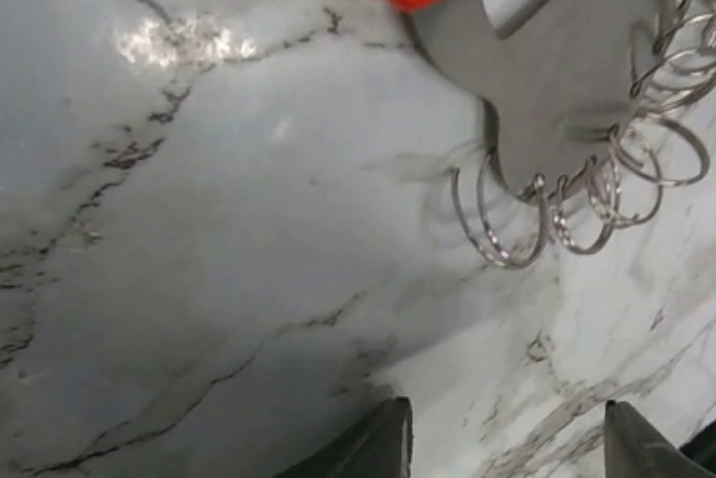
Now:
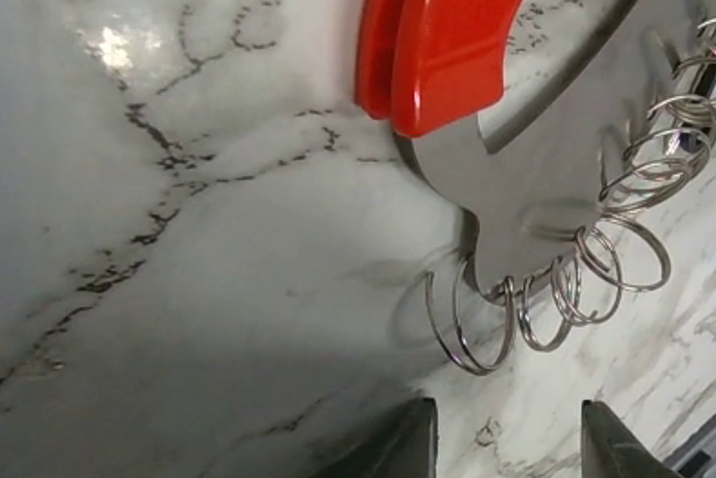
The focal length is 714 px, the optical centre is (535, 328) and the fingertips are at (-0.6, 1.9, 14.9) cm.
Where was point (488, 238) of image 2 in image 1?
[510, 131]
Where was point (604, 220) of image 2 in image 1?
[639, 120]
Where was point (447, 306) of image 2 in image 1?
[475, 204]
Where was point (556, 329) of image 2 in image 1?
[598, 234]
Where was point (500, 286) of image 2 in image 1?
[531, 185]
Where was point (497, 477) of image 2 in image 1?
[555, 396]
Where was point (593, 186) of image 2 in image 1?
[623, 84]
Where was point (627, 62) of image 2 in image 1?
out of view
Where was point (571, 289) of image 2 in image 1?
[610, 192]
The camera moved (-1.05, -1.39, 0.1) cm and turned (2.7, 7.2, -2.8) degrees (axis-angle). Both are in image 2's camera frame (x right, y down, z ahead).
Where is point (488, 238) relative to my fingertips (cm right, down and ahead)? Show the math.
In image 1: (510, 131)
Lens distortion: small
Without the rotation = (510, 131) rotated by (-2.7, -7.2, 2.8) degrees = (429, 162)
Parallax in y = 162 − 238 = -76 px
Pixels from centre = 162 − 328 = -166 px
Depth = (focal length × move down − pixels from centre × move ahead) ÷ parallax = (714 × (-1.39) − (-166) × 0.1) ÷ (-76) = (-992.46 − (-16.6)) ÷ (-76) = -975.86 ÷ (-76) = 12.8 cm
Right of the camera = (x − centre x) × depth ÷ focal length = (488 − 535) × 12.8 ÷ 714 = -0.8 cm
Down from the camera = (y − centre y) × depth ÷ focal length = (238 − 328) × 12.8 ÷ 714 = -1.6 cm
From the fingertips = (right, down, depth) − fingertips = (-0.8, -1.6, 12.8) − (-0.6, 1.9, 14.9) = (-0.2, -3.5, -2.1) cm
Is that point where the fingertips would close? no
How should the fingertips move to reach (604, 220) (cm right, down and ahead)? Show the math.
In image 1: (639, 120)
Lens distortion: small
Without the rotation = (639, 120) rotated by (-2.7, -7.2, 2.8) degrees = (557, 161)
Parallax in y = 161 − 220 = -59 px
Pixels from centre = 161 − 328 = -167 px
Depth = (focal length × move down − pixels from centre × move ahead) ÷ parallax = (714 × (-1.39) − (-167) × 0.1) ÷ (-59) = (-992.46 − (-16.7)) ÷ (-59) = -975.76 ÷ (-59) = 16.5 cm
Right of the camera = (x − centre x) × depth ÷ focal length = (604 − 535) × 16.5 ÷ 714 = 1.6 cm
Down from the camera = (y − centre y) × depth ÷ focal length = (220 − 328) × 16.5 ÷ 714 = -2.5 cm
From the fingertips = (right, down, depth) − fingertips = (1.6, -2.5, 16.5) − (-0.6, 1.9, 14.9) = (2.2, -4.4, 1.6) cm
Is that point where the fingertips would close? no
